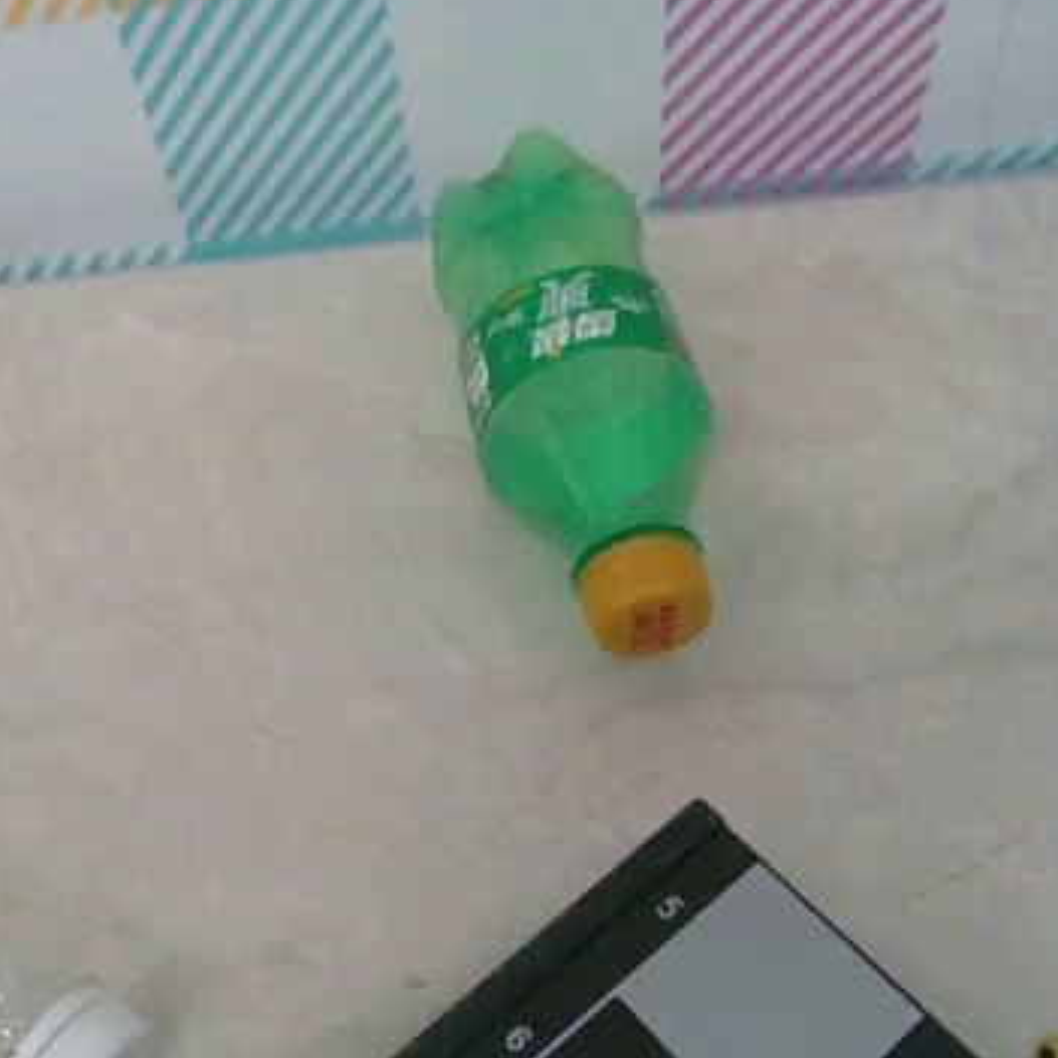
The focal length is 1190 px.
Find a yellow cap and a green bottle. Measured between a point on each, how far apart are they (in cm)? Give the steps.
Yellow cap: at (643, 589), depth ≈ 27.2 cm
Green bottle: at (589, 408), depth ≈ 28.8 cm
Offset across the image ≈ 4.6 cm
Depth offset = 28.8 − 27.2 = 1.6 cm
Distance = √(offset across the image² + depth offset²) = √(4.6² + 1.6²) = 4.9 cm
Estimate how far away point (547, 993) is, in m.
0.231
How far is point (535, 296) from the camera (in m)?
0.304
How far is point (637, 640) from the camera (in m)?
0.284
